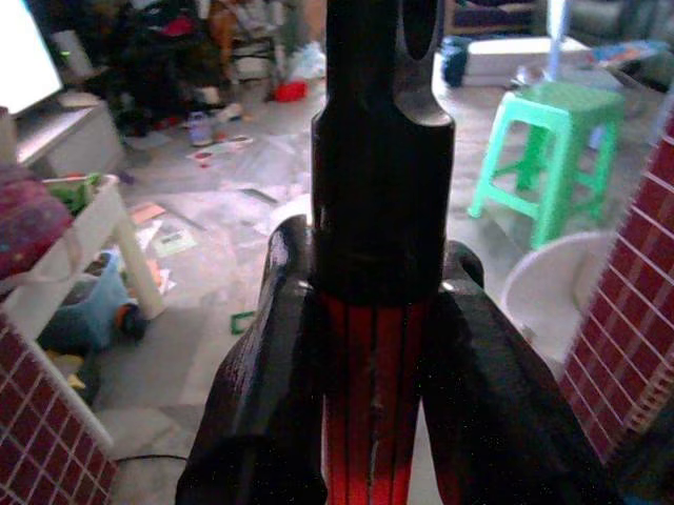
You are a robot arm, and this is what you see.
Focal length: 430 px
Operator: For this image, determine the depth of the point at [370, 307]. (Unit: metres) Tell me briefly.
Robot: The camera depth at the point at [370, 307] is 0.069m.
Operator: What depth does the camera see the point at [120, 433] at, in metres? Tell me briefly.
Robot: The camera depth at the point at [120, 433] is 0.914m.
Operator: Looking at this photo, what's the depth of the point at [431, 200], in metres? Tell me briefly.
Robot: The point at [431, 200] appears at a camera distance of 0.064m.
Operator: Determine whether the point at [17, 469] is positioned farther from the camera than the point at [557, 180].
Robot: no
